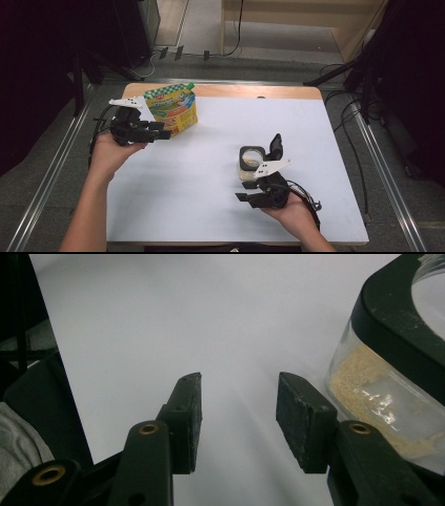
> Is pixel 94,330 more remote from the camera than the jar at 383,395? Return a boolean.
true
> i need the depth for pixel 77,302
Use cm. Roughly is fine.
26 cm
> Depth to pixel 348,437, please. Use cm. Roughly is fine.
6 cm
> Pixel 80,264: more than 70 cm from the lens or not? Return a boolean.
false
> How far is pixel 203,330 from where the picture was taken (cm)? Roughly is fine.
20 cm
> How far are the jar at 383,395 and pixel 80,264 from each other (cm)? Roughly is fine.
36 cm
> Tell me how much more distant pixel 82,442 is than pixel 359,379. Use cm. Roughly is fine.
5 cm
